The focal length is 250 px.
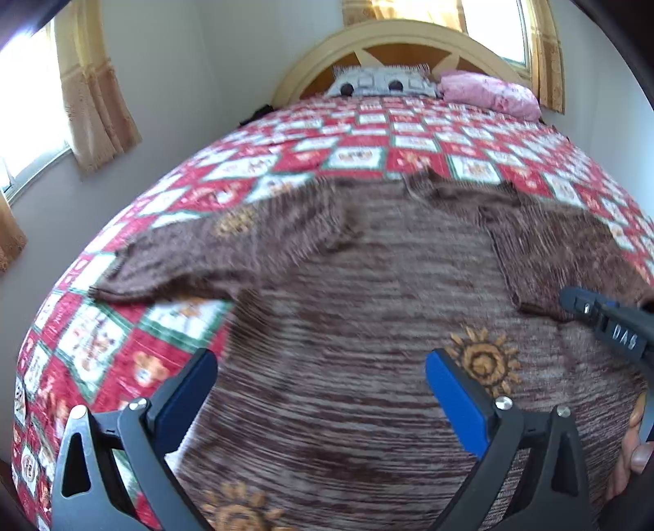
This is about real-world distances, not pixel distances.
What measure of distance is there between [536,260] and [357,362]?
19.0 centimetres

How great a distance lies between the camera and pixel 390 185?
276mm

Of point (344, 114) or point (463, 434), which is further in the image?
point (344, 114)

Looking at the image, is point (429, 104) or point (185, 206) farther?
point (429, 104)

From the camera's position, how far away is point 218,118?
1.538 meters

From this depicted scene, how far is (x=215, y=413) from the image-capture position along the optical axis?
0.123 metres

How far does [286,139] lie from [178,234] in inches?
15.14

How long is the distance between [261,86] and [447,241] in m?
1.922

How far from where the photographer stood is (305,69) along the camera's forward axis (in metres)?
1.250

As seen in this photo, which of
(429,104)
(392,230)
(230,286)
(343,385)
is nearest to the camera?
(343,385)

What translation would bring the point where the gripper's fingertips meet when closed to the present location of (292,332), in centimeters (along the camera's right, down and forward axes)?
(-1.8, 0.0, 2.9)

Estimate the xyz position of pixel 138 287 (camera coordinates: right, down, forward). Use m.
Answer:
(-0.193, 0.009, 0.214)

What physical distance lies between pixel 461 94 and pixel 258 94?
1405 millimetres

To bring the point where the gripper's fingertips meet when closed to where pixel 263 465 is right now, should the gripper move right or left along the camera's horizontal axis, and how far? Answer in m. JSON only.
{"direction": "left", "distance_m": 0.029}

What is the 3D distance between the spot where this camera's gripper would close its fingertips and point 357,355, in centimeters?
2.6

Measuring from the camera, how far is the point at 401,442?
0.101 meters

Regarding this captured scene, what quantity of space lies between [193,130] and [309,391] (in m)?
1.867

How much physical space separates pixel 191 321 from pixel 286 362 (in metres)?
0.093

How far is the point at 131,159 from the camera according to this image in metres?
0.978

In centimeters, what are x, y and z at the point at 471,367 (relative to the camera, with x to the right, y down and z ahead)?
(8.8, 5.2, 12.2)

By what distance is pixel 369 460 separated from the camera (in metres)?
0.097

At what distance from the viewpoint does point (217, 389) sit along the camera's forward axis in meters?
0.135

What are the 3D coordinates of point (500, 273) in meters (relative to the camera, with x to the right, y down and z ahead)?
(0.147, -0.005, 0.166)

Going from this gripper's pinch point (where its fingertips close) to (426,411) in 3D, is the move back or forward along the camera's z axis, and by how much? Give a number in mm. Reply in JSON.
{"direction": "back", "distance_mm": 21}

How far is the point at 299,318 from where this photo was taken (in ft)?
0.548

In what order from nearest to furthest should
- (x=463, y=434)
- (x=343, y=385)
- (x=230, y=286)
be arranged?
(x=463, y=434), (x=343, y=385), (x=230, y=286)

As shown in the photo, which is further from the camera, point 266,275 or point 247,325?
point 266,275
